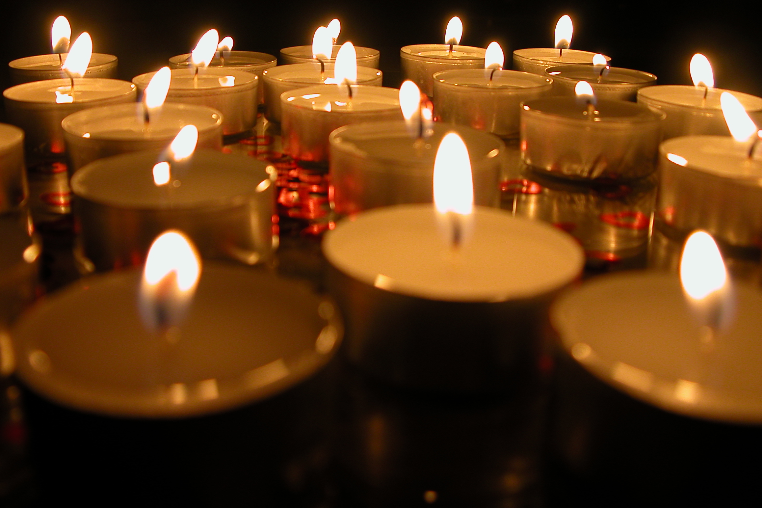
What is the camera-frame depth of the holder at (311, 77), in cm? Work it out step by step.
Edges: (265, 115), (382, 72)
Physical size across the view ~ 4.1 cm
Size in the image = sqrt((382 - 265)**2 + (115 - 72)**2) = 125 px
Focal length ~ 850 px
Depth = focal length * physical size / size in the image = 850 * 4.1 / 125 = 27.9 cm
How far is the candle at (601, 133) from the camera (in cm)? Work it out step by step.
Edges: (520, 130), (660, 141)
Physical size across the view ~ 3.8 cm
Size in the image = sqrt((660 - 520)**2 + (141 - 130)**2) = 140 px
Depth = focal length * physical size / size in the image = 850 * 3.8 / 140 = 23.1 cm
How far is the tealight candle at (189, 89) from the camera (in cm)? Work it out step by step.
Edges: (137, 92), (257, 96)
Physical size across the view ~ 3.8 cm
Size in the image = sqrt((257 - 137)**2 + (96 - 92)**2) = 120 px
Depth = focal length * physical size / size in the image = 850 * 3.8 / 120 = 26.9 cm
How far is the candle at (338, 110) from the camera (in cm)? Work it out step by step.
Edges: (281, 130), (402, 114)
Physical size across the view ~ 3.6 cm
Size in the image = sqrt((402 - 281)**2 + (130 - 114)**2) = 122 px
Depth = focal length * physical size / size in the image = 850 * 3.6 / 122 = 25.1 cm
